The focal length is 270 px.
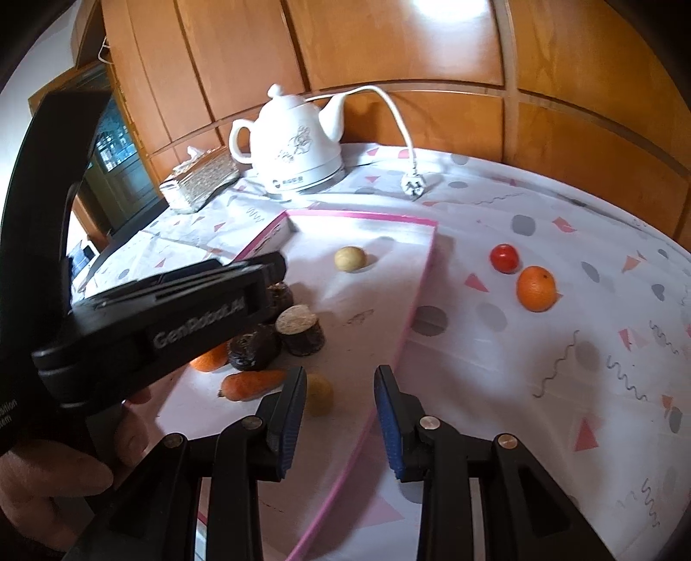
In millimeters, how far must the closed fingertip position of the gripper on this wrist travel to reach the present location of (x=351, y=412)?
54

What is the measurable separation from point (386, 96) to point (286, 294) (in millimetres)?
320

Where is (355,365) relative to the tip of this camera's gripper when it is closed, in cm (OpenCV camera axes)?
(1.0, 1.0, 6.1)

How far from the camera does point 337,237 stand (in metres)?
0.303

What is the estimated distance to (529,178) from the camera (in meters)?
0.310

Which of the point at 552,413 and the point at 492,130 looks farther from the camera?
the point at 492,130

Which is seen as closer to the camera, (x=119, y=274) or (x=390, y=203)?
(x=390, y=203)

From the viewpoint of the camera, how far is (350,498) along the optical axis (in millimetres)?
129

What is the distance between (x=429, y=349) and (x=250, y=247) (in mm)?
216

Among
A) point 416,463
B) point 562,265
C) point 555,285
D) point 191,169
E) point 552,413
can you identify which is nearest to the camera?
point 416,463

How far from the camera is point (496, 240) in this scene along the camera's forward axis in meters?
0.254

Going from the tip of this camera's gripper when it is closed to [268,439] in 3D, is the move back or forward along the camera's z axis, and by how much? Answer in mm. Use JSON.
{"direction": "back", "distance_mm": 57}

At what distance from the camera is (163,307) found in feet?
0.197

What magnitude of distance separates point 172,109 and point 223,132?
1.089 ft

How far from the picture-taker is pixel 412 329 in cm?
20.3

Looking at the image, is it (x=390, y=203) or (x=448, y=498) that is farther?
(x=390, y=203)

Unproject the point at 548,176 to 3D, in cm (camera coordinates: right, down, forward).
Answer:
(34.3, -20.5, 29.9)

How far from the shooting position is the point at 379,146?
0.418 m

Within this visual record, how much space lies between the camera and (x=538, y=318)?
18.6 cm

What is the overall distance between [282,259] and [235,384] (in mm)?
95

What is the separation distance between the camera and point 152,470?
4.9 centimetres

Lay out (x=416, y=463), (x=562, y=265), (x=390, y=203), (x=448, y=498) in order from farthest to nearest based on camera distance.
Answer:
(x=390, y=203) > (x=562, y=265) > (x=416, y=463) > (x=448, y=498)

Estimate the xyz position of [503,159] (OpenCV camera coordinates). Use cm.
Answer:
(27.7, -24.0, 34.0)

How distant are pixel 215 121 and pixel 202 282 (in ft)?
2.717

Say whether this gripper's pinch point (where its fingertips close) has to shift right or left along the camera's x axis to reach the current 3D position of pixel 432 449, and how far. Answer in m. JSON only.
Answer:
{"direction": "right", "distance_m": 0.028}

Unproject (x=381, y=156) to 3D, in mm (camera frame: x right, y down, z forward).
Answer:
(75, -257, 419)

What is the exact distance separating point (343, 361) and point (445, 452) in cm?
13.1
